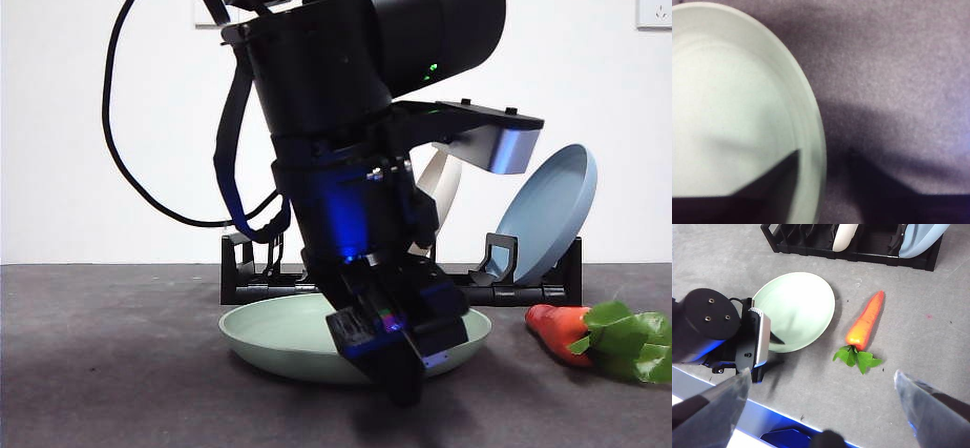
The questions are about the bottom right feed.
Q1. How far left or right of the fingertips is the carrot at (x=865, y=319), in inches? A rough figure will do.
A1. 3 to the right

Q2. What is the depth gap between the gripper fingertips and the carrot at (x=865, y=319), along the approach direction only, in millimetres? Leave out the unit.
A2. 251

